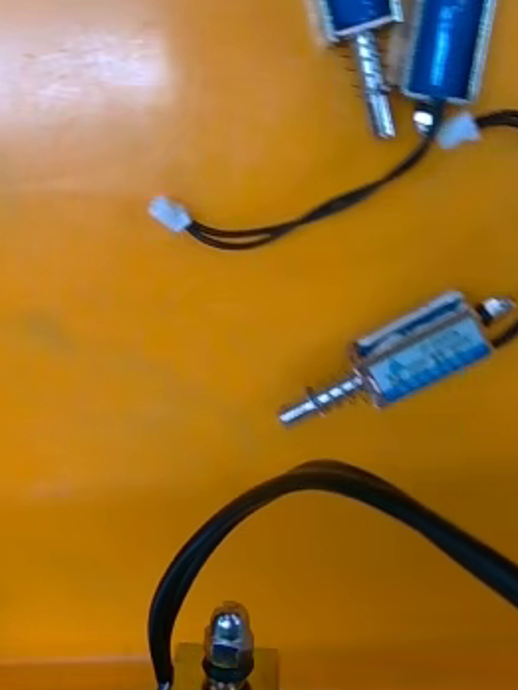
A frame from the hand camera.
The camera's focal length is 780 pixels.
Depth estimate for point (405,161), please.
I'd estimate 169 mm.
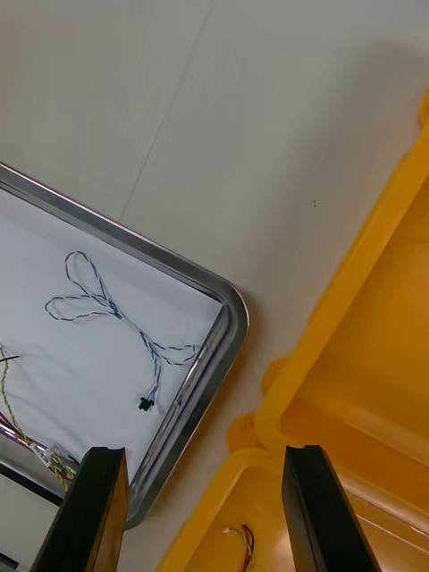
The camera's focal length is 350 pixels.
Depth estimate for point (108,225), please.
I'd estimate 272 mm.
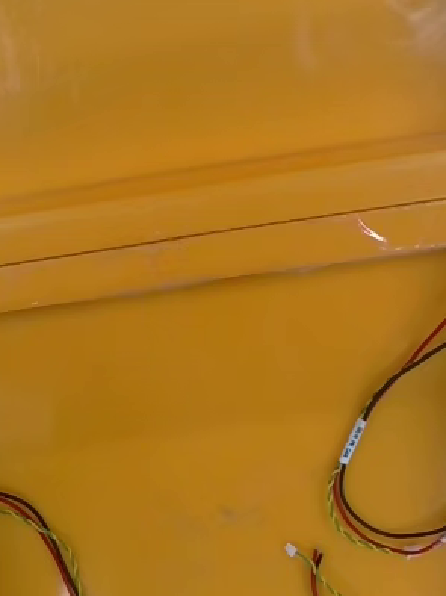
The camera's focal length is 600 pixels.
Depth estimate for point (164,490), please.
I'd estimate 286 mm.
